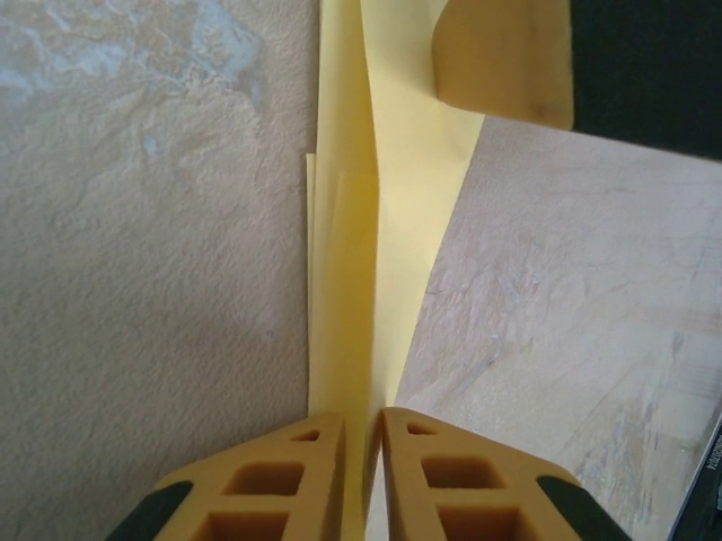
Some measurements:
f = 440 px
Prompt: Give the end-effector-frame move to the paper at column 395, row 149, all three parts.
Response: 0.8 cm right, then 5.2 cm up, then 3.2 cm forward

